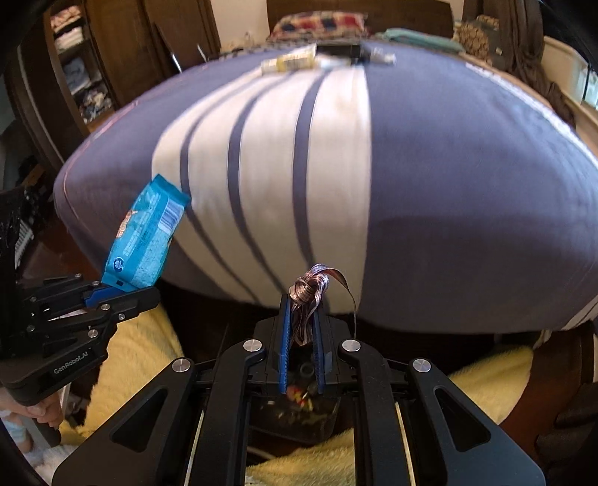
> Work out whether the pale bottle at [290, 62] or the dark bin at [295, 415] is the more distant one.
The dark bin.
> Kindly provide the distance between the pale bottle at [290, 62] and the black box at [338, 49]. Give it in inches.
2.9 inches.
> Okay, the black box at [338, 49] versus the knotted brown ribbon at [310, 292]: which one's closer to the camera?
The knotted brown ribbon.
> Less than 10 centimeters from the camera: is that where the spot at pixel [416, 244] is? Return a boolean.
False
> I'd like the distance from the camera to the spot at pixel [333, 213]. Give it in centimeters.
15.4 centimeters.
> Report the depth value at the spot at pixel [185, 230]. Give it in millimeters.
214 millimeters.
